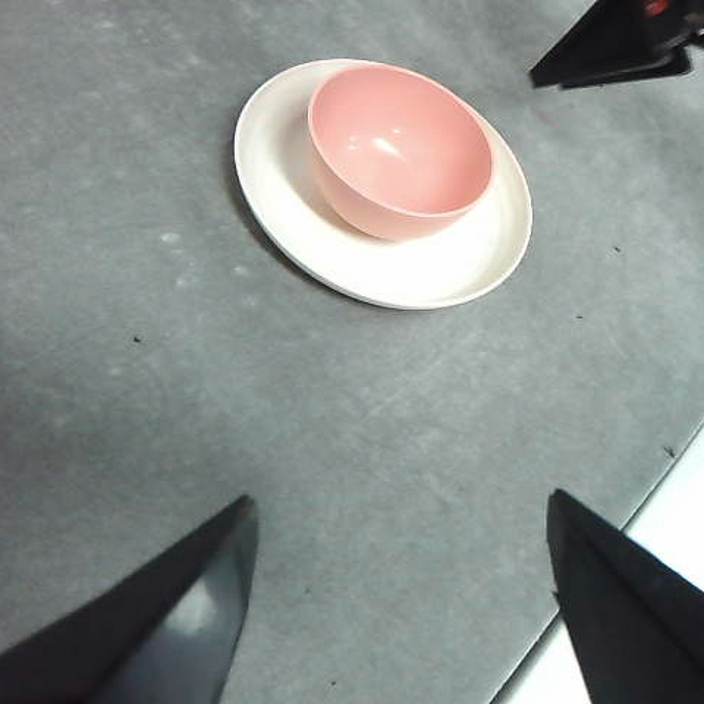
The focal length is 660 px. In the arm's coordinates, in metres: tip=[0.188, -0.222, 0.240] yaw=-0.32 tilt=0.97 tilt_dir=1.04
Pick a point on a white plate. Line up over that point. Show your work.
White plate: at (442, 270)
Where the gripper would land: (270, 677)
Offset right in the picture ≈ 0.085 m
Offset up in the picture ≈ 0.243 m
Picture right, in the arm's axes = (cos(yaw), sin(yaw)) = (cos(-0.32), sin(-0.32)) = (0.949, -0.315)
Picture up, in the arm's axes = (-sin(yaw), cos(yaw)) = (0.315, 0.949)
Move = offset right × picture right + offset up × picture up = 0.085 × (0.949, -0.315) + 0.243 × (0.315, 0.949) = (0.157, 0.204) m
New position = tip + move = (0.188, -0.222) + (0.157, 0.204) = (0.345, -0.018) m
Distance to move = √(0.157² + 0.204²) = 0.257 m
Lined up already (within 0.02 m)? 0.257 ≥ 0.02, so no
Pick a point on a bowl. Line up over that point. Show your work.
Bowl: at (402, 154)
Where the gripper would land: (270, 677)
Offset right in the picture ≈ 0.054 m
Offset up in the picture ≈ 0.331 m
Picture right, in the arm's axes = (cos(yaw), sin(yaw)) = (cos(-0.32), sin(-0.32)) = (0.949, -0.315)
Picture up, in the arm's axes = (-sin(yaw), cos(yaw)) = (0.315, 0.949)
Move = offset right × picture right + offset up × picture up = 0.054 × (0.949, -0.315) + 0.331 × (0.315, 0.949) = (0.156, 0.297) m
New position = tip + move = (0.188, -0.222) + (0.156, 0.297) = (0.344, 0.075) m
Distance to move = √(0.156² + 0.297²) = 0.335 m
Lined up already (within 0.02 m)? 0.335 ≥ 0.02, so no
